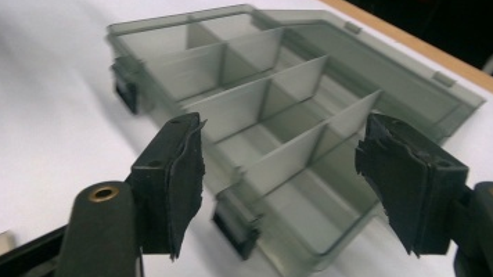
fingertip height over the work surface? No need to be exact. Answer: 74 millimeters
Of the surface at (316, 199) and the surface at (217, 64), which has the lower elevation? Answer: The surface at (316, 199)
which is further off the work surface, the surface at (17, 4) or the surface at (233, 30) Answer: The surface at (233, 30)
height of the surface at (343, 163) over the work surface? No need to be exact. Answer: 23 millimeters
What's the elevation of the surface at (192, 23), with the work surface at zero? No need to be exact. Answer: 36 millimeters
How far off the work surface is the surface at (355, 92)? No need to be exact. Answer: 29 millimeters
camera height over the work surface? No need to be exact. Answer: 151 millimeters
